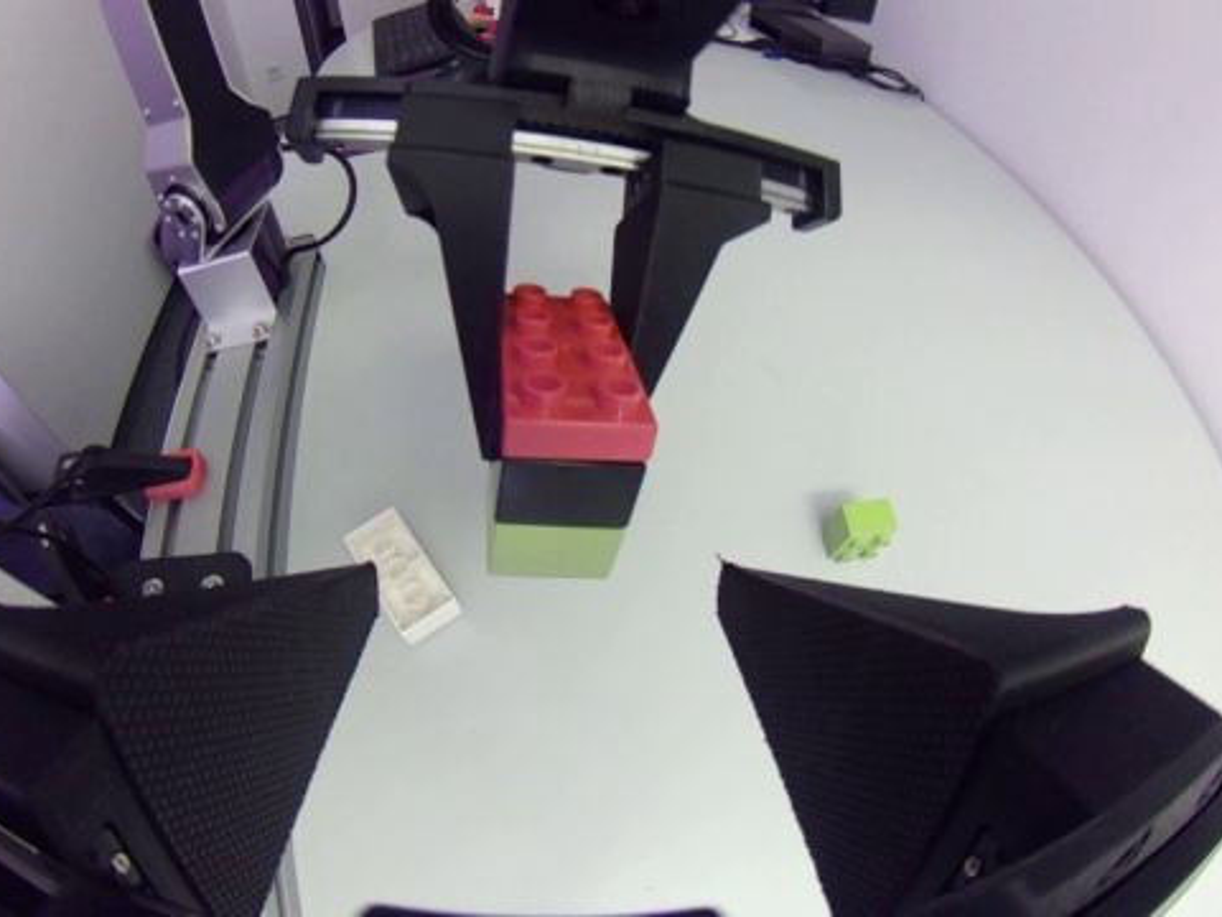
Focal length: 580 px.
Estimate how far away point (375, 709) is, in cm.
25.2
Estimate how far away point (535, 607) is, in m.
0.283
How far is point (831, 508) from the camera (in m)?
0.308
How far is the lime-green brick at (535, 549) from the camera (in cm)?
14.2
